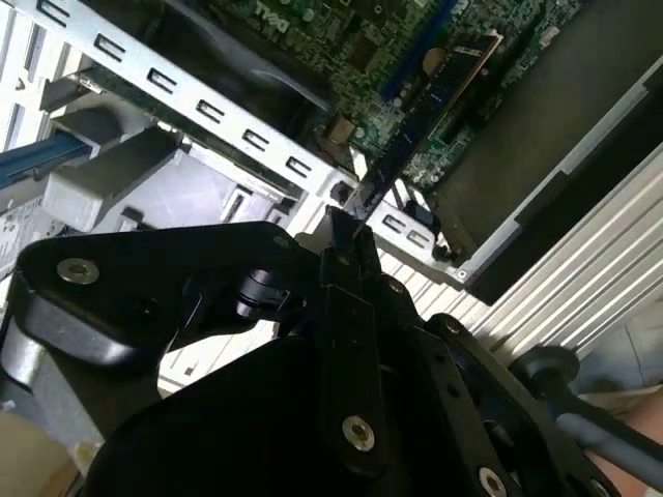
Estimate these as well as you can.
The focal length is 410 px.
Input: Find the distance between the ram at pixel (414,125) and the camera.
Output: about 14.5 centimeters
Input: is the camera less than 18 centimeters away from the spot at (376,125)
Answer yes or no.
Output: no
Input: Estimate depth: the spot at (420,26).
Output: about 29.8 centimeters
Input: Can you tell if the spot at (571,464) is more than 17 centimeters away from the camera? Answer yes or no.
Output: no
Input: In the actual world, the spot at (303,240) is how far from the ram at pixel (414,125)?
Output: about 5.8 centimeters
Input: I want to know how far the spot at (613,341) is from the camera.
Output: about 67.4 centimeters
